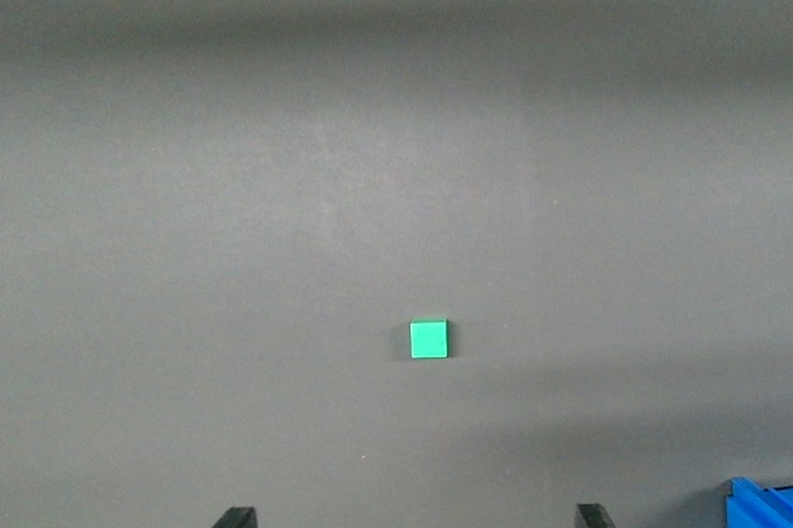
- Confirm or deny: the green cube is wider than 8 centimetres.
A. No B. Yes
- A. No
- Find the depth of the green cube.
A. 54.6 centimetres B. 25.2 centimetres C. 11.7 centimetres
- A. 54.6 centimetres
